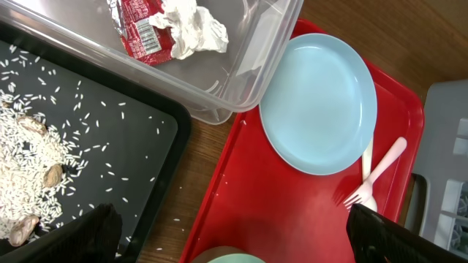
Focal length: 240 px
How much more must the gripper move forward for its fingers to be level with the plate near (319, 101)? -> 24.2 cm
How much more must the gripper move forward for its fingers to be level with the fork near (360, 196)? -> 18.5 cm
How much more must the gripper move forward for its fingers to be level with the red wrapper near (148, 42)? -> 18.9 cm
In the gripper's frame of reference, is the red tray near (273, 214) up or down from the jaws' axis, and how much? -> 15.8 cm down
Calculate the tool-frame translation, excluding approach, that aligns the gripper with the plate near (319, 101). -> 11.7 cm right, then 3.4 cm down
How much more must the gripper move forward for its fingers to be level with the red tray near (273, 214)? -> 15.8 cm
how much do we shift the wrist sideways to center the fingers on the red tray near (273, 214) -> 5.1 cm right
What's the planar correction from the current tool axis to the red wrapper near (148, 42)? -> 8.8 cm left, then 4.8 cm up
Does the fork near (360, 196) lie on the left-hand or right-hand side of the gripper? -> right
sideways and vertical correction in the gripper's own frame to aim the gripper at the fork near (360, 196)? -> 17.5 cm right, then 15.3 cm down
